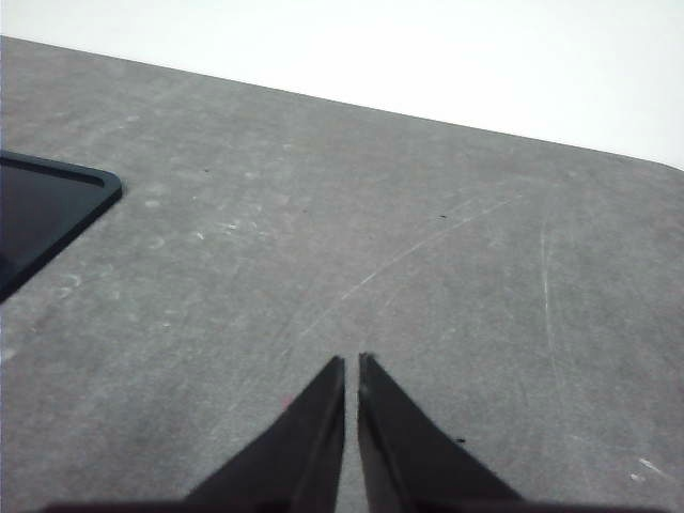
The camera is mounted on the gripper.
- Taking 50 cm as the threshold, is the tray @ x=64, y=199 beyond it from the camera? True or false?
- false
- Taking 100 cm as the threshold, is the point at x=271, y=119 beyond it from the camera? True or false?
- false
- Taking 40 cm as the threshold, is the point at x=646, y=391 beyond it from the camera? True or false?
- false
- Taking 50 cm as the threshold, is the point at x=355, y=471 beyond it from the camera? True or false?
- false
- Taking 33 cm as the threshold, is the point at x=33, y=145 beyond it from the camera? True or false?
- true
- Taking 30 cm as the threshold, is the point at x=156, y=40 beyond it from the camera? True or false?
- true
